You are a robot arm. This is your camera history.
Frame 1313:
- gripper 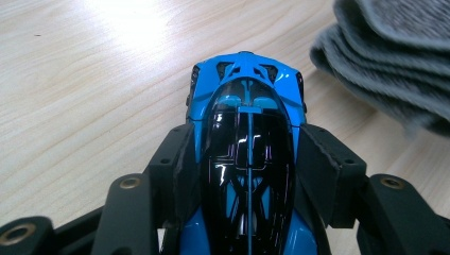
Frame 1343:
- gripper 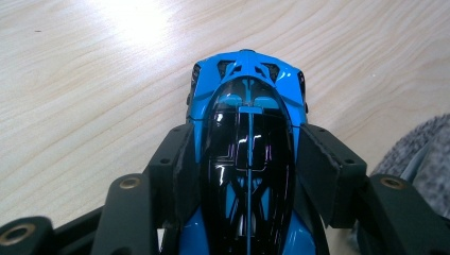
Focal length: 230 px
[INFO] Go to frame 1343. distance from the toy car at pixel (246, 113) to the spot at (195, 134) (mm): 24
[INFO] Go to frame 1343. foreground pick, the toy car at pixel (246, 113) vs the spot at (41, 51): toy car at pixel (246, 113)
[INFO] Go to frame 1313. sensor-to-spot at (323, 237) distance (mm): 79
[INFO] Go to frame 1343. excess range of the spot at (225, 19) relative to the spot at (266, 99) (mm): 87
